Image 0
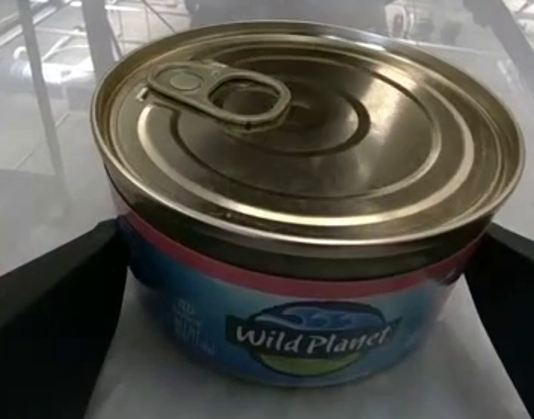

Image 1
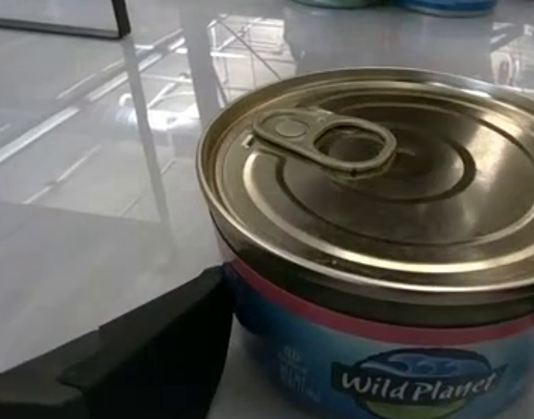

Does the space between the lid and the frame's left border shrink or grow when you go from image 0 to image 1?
grow
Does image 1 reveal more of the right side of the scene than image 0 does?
no
